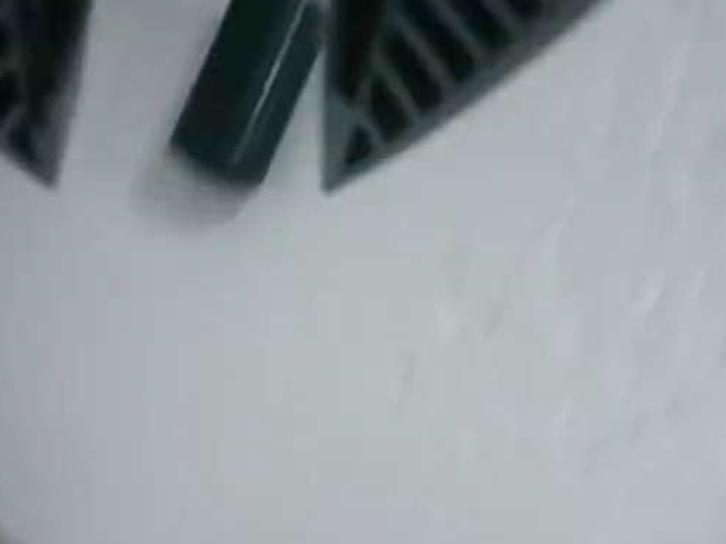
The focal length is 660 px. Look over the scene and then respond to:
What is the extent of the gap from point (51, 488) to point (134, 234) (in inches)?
3.86

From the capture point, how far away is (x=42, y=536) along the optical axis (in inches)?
9.63

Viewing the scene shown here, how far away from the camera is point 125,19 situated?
0.791ft

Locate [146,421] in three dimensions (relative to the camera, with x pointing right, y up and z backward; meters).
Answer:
(-0.079, -0.055, -0.244)

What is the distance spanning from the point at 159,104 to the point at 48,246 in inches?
2.56

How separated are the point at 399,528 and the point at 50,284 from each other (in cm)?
15.7

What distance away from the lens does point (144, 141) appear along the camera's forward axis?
0.793 feet

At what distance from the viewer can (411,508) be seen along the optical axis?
0.248 m

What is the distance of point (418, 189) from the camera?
0.243m

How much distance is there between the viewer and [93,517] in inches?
9.64

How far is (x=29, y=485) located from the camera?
24.4 centimetres

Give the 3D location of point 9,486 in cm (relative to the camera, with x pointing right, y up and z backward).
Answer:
(-12.9, -7.9, -24.4)

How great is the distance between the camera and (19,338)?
0.243m
